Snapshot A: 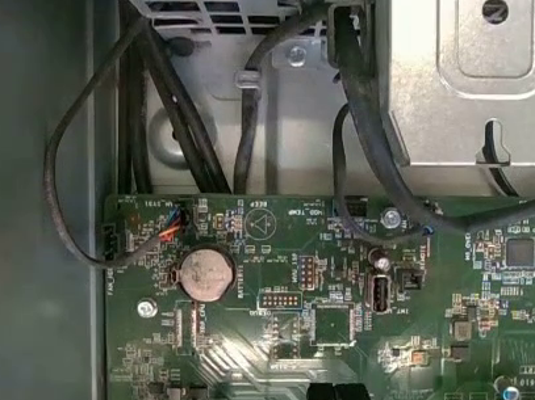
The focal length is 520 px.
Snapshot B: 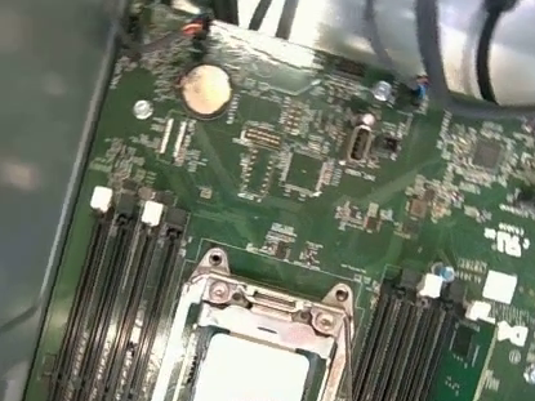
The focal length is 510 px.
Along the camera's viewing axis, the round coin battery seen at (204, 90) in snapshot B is 0.21 m out.
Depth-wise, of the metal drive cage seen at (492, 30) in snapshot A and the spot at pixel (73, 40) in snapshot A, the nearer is the metal drive cage seen at (492, 30) in snapshot A.
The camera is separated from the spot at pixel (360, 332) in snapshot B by 0.22 m.
